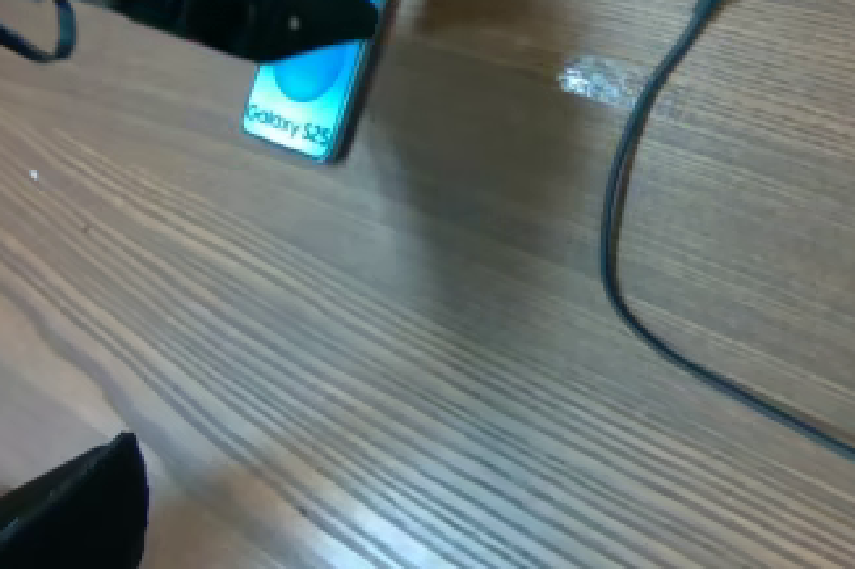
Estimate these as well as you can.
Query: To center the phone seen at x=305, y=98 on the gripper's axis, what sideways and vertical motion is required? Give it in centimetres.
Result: left: 13.1 centimetres, down: 7.3 centimetres
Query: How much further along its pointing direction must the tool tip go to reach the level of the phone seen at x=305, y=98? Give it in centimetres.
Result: 34.2 centimetres
